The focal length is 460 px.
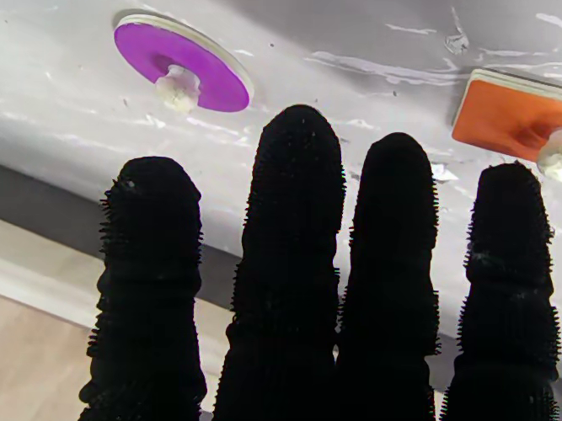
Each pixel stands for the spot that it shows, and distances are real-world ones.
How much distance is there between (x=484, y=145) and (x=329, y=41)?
0.051 meters

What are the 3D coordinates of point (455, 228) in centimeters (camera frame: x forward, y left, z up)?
(19.5, -7.7, -0.8)

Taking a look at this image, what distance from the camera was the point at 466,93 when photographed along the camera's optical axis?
0.102m

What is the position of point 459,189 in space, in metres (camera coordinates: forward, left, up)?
(0.157, -0.064, 0.008)

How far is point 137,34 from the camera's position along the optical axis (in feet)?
0.448

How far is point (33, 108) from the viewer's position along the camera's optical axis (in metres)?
0.264

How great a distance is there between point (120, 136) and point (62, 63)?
67 millimetres

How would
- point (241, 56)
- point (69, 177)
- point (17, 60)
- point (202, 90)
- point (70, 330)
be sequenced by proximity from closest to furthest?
point (241, 56) → point (202, 90) → point (17, 60) → point (69, 177) → point (70, 330)

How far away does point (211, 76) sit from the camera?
0.468 ft

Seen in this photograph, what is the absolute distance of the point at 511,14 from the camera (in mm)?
78

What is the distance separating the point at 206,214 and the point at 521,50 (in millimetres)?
305

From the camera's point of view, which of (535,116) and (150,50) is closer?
(535,116)

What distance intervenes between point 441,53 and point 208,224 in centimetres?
32.9

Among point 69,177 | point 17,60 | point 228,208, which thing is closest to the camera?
point 17,60

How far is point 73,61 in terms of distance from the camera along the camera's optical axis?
182mm

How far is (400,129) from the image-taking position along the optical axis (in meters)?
0.134

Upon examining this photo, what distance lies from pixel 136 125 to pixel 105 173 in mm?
145

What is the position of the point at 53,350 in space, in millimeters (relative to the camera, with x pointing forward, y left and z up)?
(483, 210, -131)

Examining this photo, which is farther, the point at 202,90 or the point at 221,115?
the point at 221,115

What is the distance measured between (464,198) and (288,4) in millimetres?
99

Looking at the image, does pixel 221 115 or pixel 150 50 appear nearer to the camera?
pixel 150 50

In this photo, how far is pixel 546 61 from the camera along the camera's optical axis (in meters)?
0.085

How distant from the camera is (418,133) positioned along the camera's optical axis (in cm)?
13.2
